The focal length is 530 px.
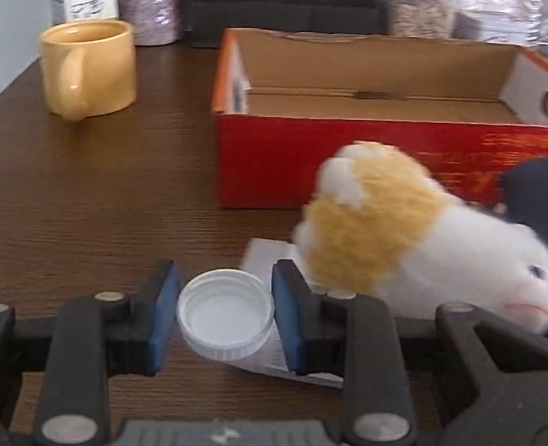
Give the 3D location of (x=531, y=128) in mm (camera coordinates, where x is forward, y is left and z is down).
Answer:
(335, -180, -59)

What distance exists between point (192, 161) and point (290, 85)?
0.175 metres

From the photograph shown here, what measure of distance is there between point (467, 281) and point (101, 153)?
33.0 cm

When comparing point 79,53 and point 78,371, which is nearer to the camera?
point 78,371

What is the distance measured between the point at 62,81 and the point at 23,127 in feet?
0.263

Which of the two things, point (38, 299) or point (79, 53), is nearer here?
point (38, 299)

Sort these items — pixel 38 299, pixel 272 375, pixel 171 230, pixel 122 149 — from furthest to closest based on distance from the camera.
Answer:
pixel 122 149 > pixel 171 230 > pixel 38 299 > pixel 272 375

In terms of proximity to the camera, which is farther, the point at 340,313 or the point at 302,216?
the point at 302,216

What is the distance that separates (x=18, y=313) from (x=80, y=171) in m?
0.161

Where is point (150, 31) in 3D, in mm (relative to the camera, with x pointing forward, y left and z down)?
(686, 170, -263)

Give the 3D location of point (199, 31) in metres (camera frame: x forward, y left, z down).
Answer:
(0.689, 0.101, -0.261)

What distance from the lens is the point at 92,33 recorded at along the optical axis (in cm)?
51.5

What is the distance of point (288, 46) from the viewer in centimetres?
52.0

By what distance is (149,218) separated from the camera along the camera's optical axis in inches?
13.95

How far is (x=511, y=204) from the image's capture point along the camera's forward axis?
0.974 ft

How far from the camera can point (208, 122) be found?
48.7 centimetres

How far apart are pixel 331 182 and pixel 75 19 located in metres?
0.532

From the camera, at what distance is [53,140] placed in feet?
1.456

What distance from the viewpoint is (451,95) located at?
1.825 feet

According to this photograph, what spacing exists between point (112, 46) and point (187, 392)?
347mm

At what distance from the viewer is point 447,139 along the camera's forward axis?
33.7 centimetres

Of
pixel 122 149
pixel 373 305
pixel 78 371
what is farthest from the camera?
pixel 122 149

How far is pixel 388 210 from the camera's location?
20.0 cm
